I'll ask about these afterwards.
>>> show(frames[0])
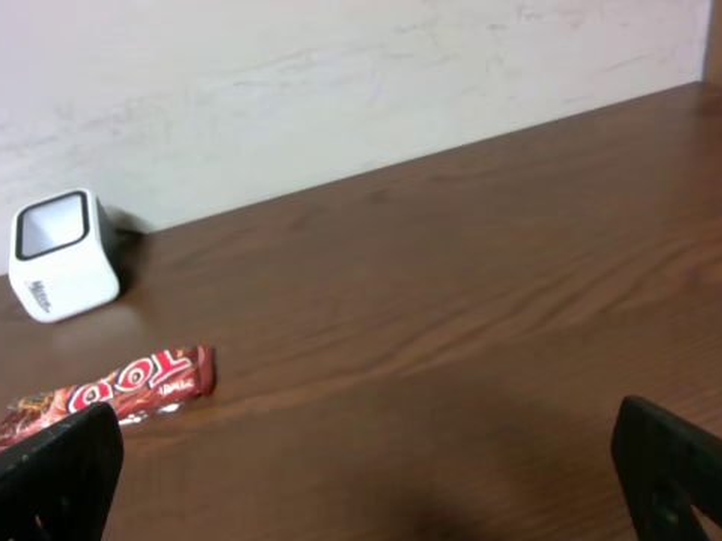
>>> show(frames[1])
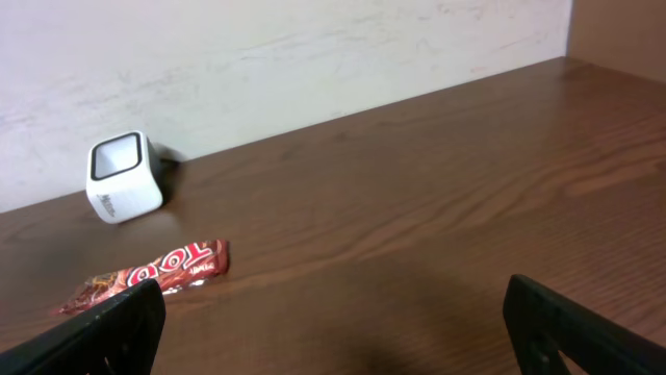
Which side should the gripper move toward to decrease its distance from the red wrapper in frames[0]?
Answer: left
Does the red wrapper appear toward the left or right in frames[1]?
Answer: left
